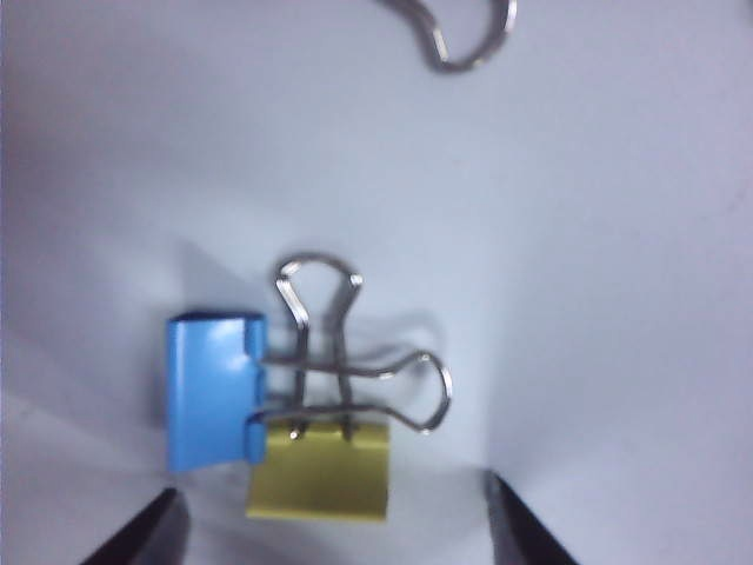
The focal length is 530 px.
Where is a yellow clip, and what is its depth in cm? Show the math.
Position in the image: (320, 476)
Endpoints: (254, 469), (387, 472)
Size in pixels = sqrt((387 - 254)**2 + (472 - 469)**2) = 133 px
Physical size ~ 2.4 cm
Depth = focal length * physical size / size in pixels = 530 * 2.4 / 133 = 9.6 cm
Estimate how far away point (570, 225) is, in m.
0.09
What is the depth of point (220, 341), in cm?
9.0
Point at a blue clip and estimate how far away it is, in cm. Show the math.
Position in the image: (215, 352)
Endpoints: (217, 316), (217, 463)
Size in pixels = 463 - 316 = 147 px
Physical size ~ 2.6 cm
Depth = focal length * physical size / size in pixels = 530 * 2.6 / 147 = 9.4 cm
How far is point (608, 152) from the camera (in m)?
0.08
